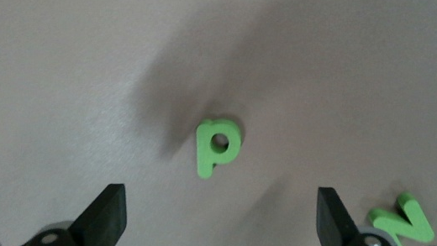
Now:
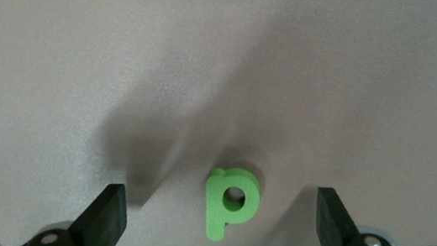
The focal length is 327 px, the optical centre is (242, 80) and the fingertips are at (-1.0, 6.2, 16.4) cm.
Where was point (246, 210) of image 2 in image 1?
[230, 152]
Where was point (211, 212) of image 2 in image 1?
[201, 154]
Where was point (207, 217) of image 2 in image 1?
[197, 159]
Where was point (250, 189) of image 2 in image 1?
[232, 135]
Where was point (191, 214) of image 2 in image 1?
[185, 158]
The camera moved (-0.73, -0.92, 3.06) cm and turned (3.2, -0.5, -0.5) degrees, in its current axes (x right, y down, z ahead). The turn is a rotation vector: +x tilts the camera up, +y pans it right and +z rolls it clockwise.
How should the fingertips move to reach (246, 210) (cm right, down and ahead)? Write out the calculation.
Match in image 1: (230, 152)
Lens distortion: small
Without the rotation = (230, 152) rotated by (-3.2, 0.5, 0.5) degrees = (232, 171)
Parallax in y = 171 - 210 = -39 px
Pixels from centre = 171 - 80 = 91 px
Depth = (focal length * move down - pixels from centre * move ahead) / parallax = (327 * (-0.92) - 91 * 3.06) / (-39) = (-300.84 - 278.46) / (-39) = -579.3 / (-39) = 14.9 cm
Right of the camera = (x - centre x) * depth / focal length = (246 - 242) * 14.9 / 327 = 0.2 cm
Down from the camera = (y - centre y) * depth / focal length = (210 - 80) * 14.9 / 327 = 5.9 cm
Offset = (right, down, depth) - fingertips = (0.2, 5.9, 14.9) - (-1.0, 6.2, 16.4) = (1.2, -0.3, -1.5) cm
Would closing now pinch that exact spot? yes
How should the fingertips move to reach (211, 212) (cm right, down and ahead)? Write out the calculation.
Match in image 1: (201, 154)
Lens distortion: small
Without the rotation = (201, 154) rotated by (-3.2, 0.5, 0.5) degrees = (203, 173)
Parallax in y = 173 - 212 = -39 px
Pixels from centre = 173 - 80 = 93 px
Depth = (focal length * move down - pixels from centre * move ahead) / parallax = (327 * (-0.92) - 93 * 3.06) / (-39) = (-300.84 - 284.58) / (-39) = -585.42 / (-39) = 15.0 cm
Right of the camera = (x - centre x) * depth / focal length = (211 - 242) * 15.0 / 327 = -1.4 cm
Down from the camera = (y - centre y) * depth / focal length = (212 - 80) * 15.0 / 327 = 6.1 cm
Offset = (right, down, depth) - fingertips = (-1.4, 6.1, 15.0) - (-1.0, 6.2, 16.4) = (-0.4, -0.1, -1.4) cm
Would closing now pinch that exact spot? yes
